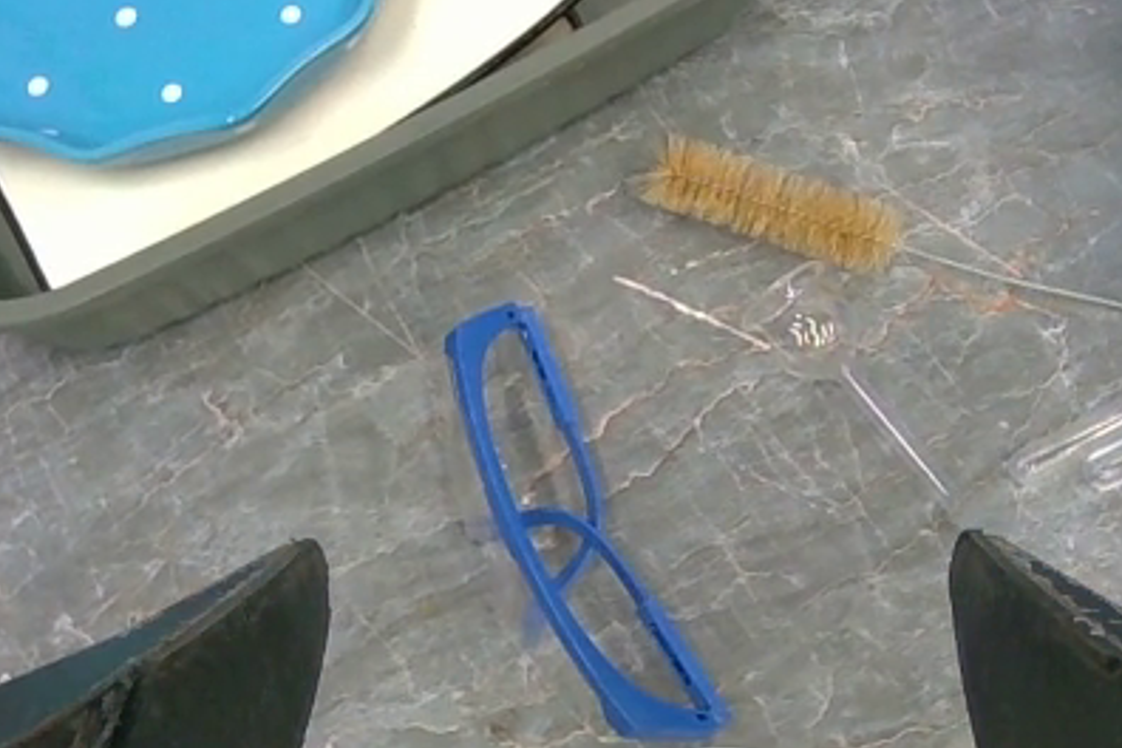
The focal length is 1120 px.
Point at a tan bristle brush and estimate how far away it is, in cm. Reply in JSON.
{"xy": [800, 213], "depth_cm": 38.7}
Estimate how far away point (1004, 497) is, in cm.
36.7
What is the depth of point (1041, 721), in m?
0.12
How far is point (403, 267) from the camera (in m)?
0.40
